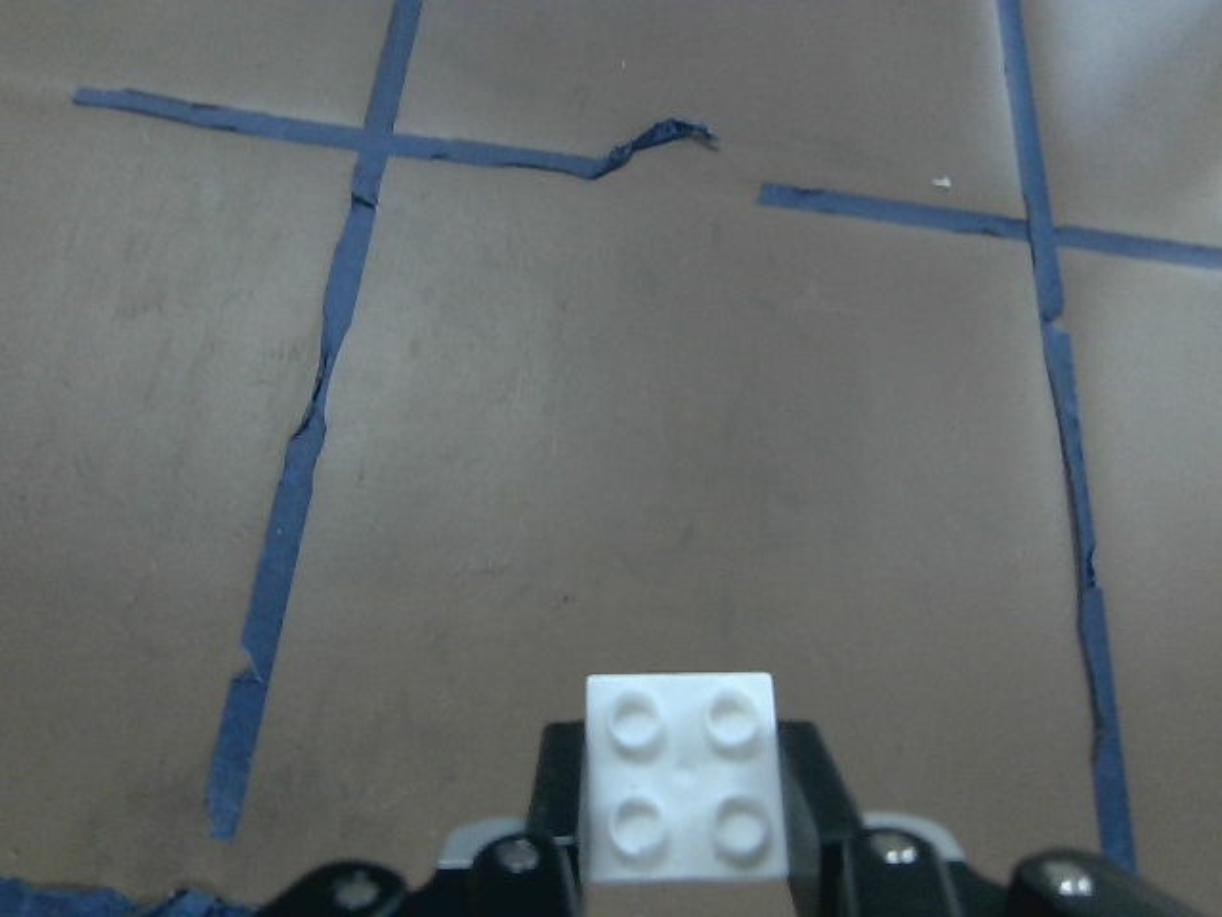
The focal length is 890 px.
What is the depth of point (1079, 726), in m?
0.255
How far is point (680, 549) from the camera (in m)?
0.262
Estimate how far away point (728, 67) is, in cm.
33.8
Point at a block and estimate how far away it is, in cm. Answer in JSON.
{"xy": [680, 788], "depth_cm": 14.5}
